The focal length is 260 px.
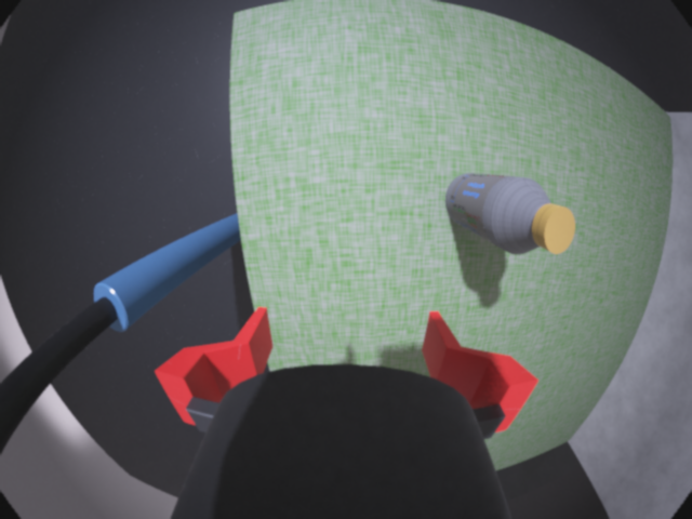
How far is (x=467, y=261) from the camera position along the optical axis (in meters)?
0.275

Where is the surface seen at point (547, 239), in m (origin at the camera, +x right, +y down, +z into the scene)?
(0.121, -0.012, 0.122)

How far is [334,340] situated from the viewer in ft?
1.022

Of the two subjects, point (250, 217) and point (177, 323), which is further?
point (177, 323)

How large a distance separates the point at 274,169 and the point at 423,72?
0.608ft

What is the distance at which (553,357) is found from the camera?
1.093 ft

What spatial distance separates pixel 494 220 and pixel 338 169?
0.503ft

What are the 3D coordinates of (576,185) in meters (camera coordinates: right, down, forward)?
(0.309, -0.099, 0.238)

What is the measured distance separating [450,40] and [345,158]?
18.5cm

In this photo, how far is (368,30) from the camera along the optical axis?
0.193 meters

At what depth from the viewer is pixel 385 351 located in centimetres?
31.8

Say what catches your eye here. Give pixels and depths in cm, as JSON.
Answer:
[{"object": "bottle", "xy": [509, 213], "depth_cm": 14.8}]

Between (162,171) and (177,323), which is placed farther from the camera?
(177,323)

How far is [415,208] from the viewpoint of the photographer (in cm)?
25.7

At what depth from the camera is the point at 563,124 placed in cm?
21.3

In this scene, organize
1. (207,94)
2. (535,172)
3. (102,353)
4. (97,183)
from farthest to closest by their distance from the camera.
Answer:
(102,353)
(97,183)
(207,94)
(535,172)

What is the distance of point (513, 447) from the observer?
1.442 ft

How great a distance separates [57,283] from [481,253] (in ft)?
7.614
